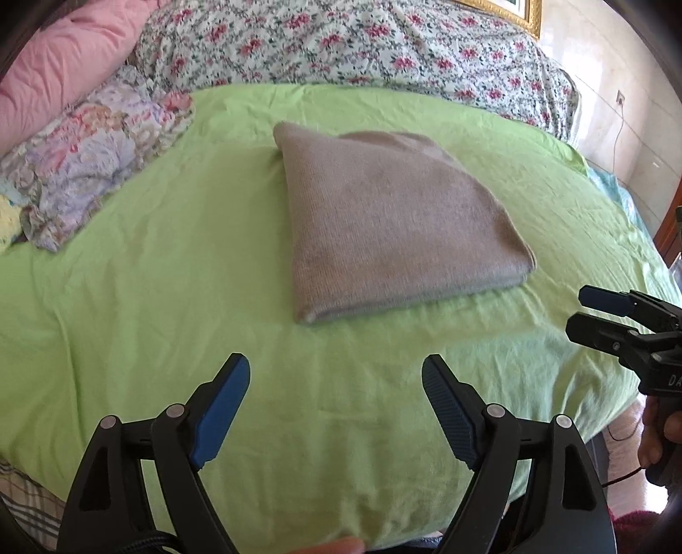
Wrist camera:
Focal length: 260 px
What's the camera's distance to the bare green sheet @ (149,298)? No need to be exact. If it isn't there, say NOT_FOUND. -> 9 inches.
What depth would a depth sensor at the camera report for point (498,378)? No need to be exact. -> 7 inches.
